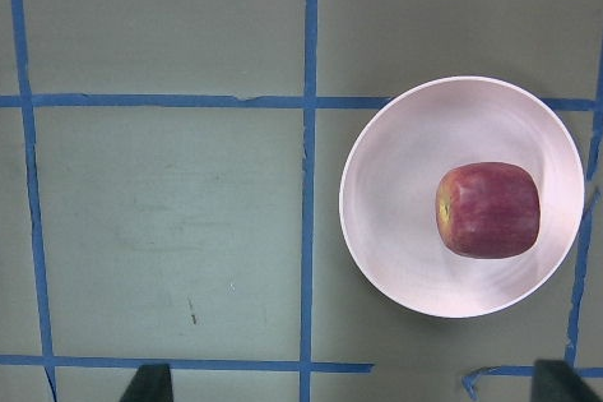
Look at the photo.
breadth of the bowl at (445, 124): 19 centimeters
